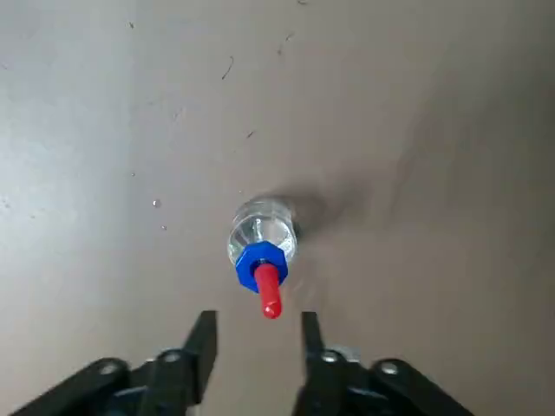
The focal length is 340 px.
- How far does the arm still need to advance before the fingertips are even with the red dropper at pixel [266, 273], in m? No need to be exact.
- 0.06m
